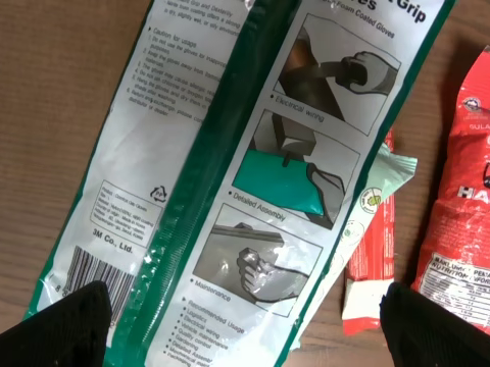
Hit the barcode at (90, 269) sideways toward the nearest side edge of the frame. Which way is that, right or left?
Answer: left
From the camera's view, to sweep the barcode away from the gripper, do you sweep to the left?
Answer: yes
